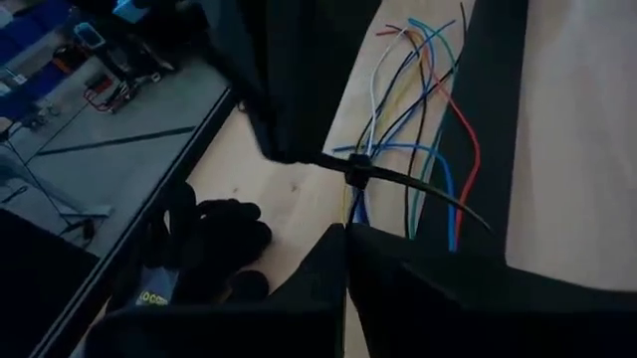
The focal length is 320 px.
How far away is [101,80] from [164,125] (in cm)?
157.9

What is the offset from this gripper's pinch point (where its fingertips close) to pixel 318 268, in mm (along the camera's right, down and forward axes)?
(-11, 0, -38)

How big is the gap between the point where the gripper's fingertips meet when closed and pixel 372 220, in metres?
0.13

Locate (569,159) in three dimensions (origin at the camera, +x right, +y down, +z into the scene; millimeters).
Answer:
(157, -14, 201)

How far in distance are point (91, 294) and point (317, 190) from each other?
231 mm

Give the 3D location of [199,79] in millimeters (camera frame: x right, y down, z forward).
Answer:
(-1139, -969, 3020)

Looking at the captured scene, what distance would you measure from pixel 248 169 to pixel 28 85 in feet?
15.59

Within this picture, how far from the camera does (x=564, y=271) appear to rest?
16.4 centimetres

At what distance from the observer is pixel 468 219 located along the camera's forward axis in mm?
199

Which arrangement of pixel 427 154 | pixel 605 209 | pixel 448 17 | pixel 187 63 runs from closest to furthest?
pixel 605 209 < pixel 427 154 < pixel 448 17 < pixel 187 63

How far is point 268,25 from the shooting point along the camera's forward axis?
0.233 feet

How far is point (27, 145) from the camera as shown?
3616 mm

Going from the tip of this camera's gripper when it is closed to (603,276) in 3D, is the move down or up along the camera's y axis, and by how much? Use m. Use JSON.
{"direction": "down", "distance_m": 0.027}

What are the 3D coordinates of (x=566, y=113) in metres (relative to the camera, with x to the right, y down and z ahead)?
(0.171, -0.047, 0.222)

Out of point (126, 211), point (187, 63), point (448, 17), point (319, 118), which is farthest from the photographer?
point (187, 63)

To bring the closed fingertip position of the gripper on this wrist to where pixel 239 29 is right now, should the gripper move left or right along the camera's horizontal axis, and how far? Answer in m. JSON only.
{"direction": "left", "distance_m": 0.029}

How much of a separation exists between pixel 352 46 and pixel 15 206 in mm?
2675

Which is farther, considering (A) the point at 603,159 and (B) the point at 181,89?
(B) the point at 181,89

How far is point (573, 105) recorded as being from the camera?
0.22 m

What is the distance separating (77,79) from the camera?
3683 mm

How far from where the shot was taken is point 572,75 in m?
0.24

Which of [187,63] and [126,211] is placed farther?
[187,63]

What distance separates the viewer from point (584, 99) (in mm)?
223

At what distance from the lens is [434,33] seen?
354mm

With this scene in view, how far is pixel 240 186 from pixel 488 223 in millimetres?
229

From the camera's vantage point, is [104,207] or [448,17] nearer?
[448,17]

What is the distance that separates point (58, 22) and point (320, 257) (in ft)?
15.81
